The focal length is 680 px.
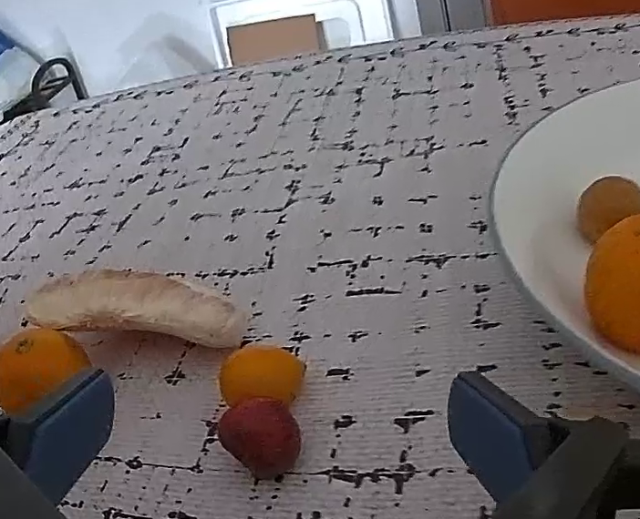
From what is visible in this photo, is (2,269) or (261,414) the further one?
(2,269)

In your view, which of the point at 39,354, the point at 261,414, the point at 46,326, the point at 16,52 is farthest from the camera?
the point at 16,52

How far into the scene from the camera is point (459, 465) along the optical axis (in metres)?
0.183

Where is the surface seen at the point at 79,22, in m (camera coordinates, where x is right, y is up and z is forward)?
(-0.682, 0.674, 1.775)

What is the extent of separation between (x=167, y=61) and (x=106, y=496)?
1569mm

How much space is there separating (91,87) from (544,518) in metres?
2.025

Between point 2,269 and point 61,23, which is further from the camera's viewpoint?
point 61,23

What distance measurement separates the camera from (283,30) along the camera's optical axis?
1656 mm

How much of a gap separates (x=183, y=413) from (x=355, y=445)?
62 millimetres

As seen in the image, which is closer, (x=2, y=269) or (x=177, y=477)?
(x=177, y=477)

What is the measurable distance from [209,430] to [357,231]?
0.112 metres

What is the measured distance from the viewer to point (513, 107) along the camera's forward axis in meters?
0.349

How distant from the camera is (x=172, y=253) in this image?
300mm

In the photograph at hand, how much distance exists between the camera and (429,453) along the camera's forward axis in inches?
7.44

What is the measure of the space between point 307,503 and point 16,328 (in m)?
0.170

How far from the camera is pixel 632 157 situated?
0.257 m

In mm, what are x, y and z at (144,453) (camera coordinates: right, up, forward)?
(-57, -64, 212)

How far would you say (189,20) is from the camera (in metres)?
1.730

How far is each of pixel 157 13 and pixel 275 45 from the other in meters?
0.353

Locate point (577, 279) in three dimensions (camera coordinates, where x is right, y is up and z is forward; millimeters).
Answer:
(85, -7, 214)

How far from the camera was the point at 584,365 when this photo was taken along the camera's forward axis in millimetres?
203

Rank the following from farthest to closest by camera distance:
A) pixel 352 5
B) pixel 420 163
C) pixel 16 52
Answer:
pixel 16 52 > pixel 352 5 > pixel 420 163

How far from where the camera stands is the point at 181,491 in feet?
0.646
